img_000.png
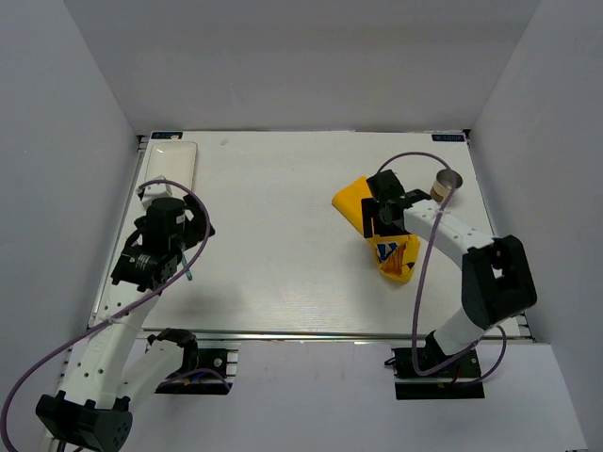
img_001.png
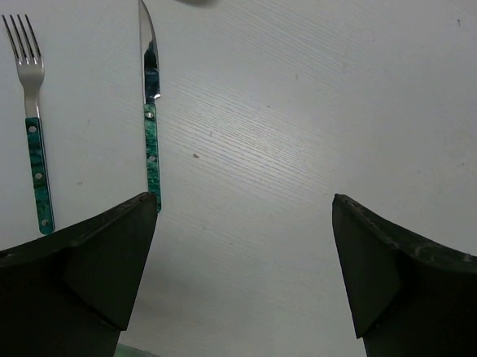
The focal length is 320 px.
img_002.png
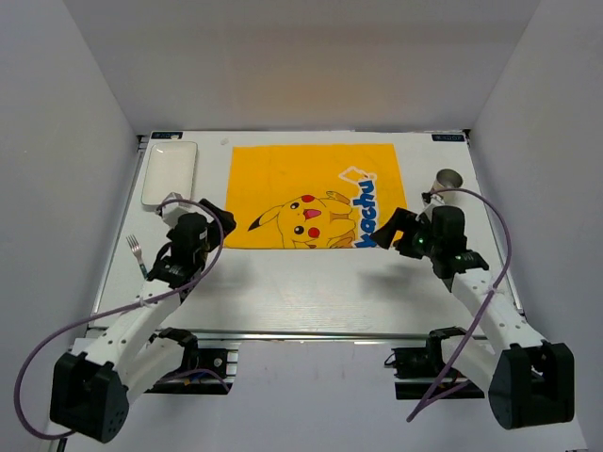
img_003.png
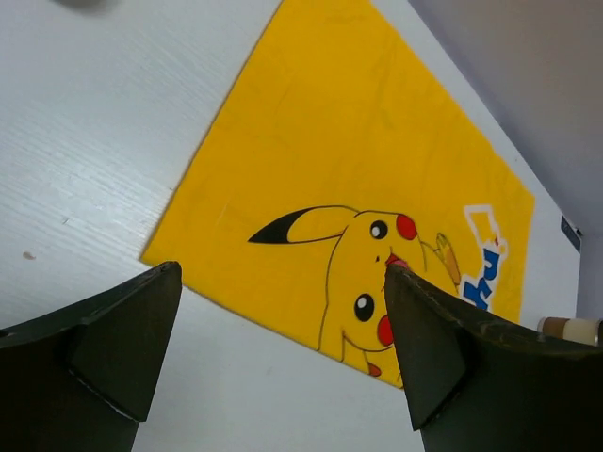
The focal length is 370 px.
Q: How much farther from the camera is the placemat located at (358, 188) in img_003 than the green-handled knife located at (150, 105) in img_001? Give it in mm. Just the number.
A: 56
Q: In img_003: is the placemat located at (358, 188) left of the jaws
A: No
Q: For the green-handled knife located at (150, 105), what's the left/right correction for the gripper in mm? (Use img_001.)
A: left 107
